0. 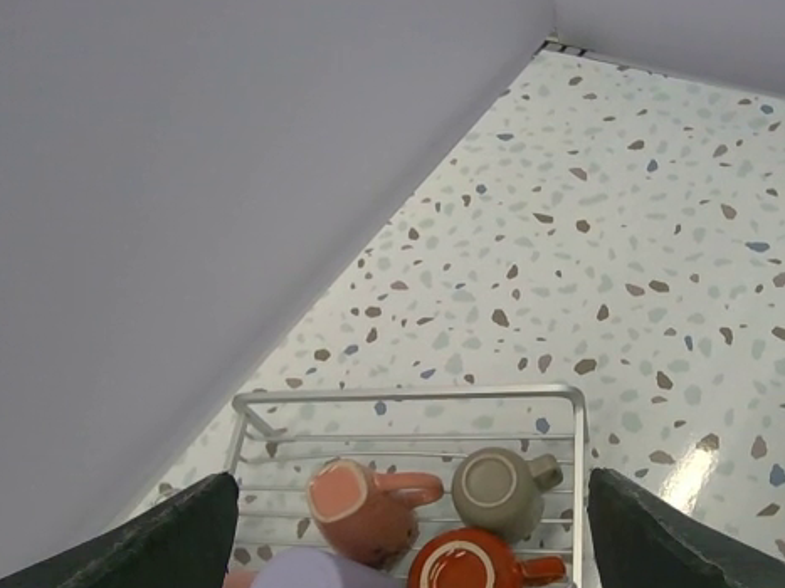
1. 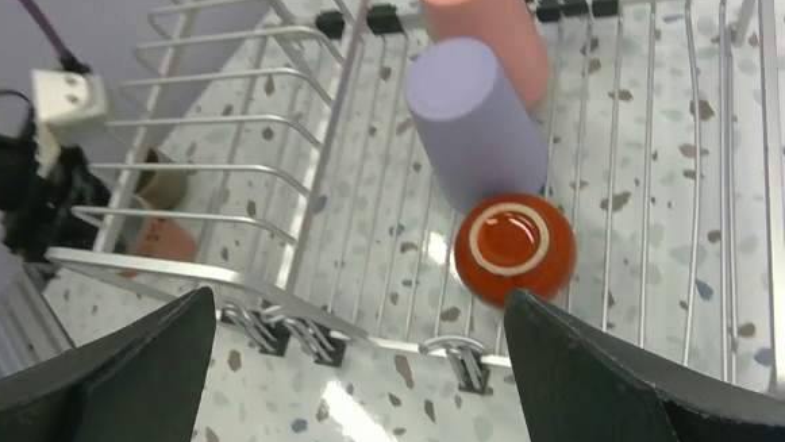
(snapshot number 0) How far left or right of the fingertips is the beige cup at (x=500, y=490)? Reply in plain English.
The lateral offset of the beige cup at (x=500, y=490) from the gripper fingertips is 45 mm right.
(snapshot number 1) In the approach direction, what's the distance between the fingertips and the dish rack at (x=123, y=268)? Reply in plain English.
The axial distance from the jaws to the dish rack at (x=123, y=268) is 83 mm.
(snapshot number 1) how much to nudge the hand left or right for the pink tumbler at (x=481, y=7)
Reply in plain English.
Lining my fingers up with the pink tumbler at (x=481, y=7) takes a sideways move of 79 mm right.
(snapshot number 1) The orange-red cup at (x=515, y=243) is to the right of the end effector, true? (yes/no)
yes
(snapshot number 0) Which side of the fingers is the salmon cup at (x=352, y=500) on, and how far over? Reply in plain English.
The arm's lateral step to align the jaws with the salmon cup at (x=352, y=500) is 56 mm left.
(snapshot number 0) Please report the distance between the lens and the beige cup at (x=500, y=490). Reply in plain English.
The beige cup at (x=500, y=490) appears at a camera distance of 458 mm.
